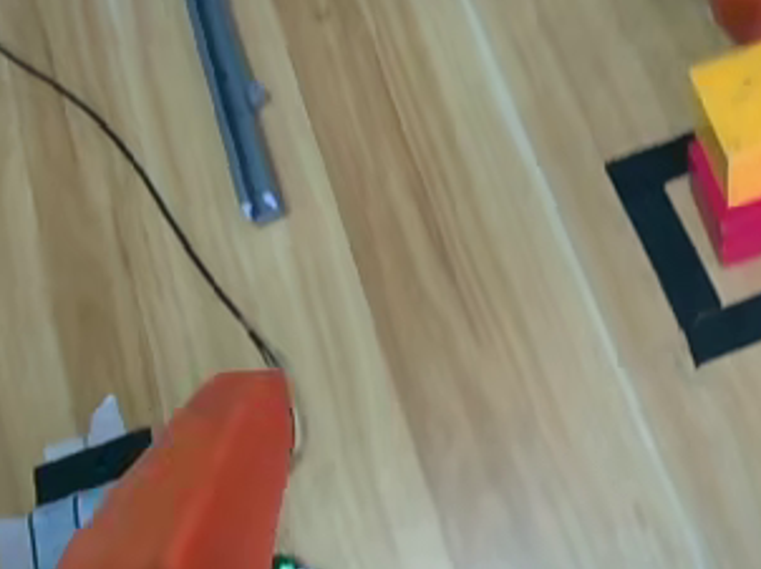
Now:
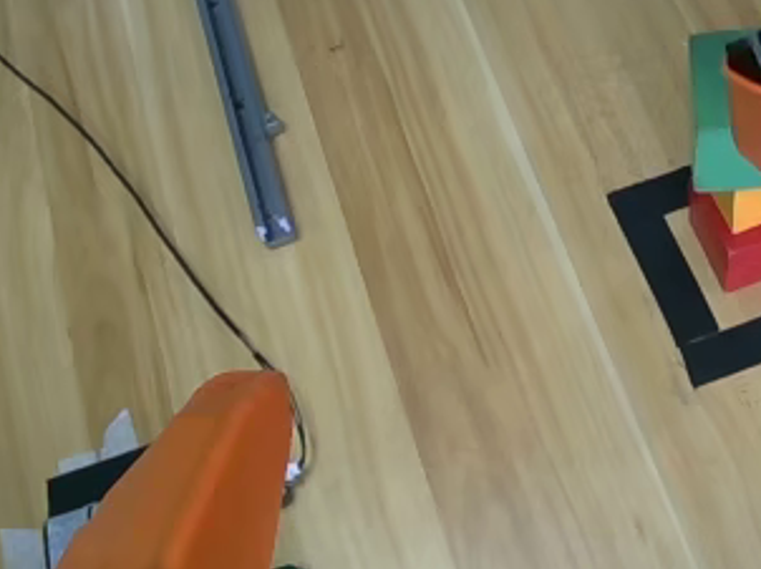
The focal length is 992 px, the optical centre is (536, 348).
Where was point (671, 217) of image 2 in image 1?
[671, 188]
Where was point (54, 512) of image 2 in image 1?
[41, 501]
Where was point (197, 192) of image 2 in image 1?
[182, 168]
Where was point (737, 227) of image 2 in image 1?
[734, 199]
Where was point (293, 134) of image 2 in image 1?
[279, 106]
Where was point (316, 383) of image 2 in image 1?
[305, 366]
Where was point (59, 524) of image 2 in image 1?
[45, 514]
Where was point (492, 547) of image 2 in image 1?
[488, 535]
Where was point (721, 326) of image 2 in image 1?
[724, 302]
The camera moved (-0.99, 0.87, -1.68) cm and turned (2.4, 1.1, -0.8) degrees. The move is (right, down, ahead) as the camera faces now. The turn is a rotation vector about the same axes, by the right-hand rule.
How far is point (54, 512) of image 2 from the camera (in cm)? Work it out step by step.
In image 1: (41, 501)
Lens distortion: small
With the camera's turn undone = (41, 501) rotated by (-2.4, -1.1, 0.8) degrees = (11, 538)
Parallax in x = 11 − 54 = -43 px
Pixels from centre = 11 − 536 = -525 px
Depth = (focal length × move right − pixels from centre × move ahead) / parallax = (992 × (-0.99) − (-525) × (-1.68)) / (-43) = (-982.08 − 882) / (-43) = -1864.08 / (-43) = 43.4 cm
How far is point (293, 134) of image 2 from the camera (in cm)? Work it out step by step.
In image 1: (279, 106)
Lens distortion: small
With the camera's turn undone = (279, 106) rotated by (-2.4, -1.1, 0.8) degrees = (264, 145)
Parallax in x = 264 − 293 = -29 px
Pixels from centre = 264 − 536 = -272 px
Depth = (focal length × move right − pixels from centre × move ahead) / parallax = (992 × (-0.99) − (-272) × (-1.68)) / (-29) = (-982.08 − 456.96) / (-29) = -1439.04 / (-29) = 49.6 cm
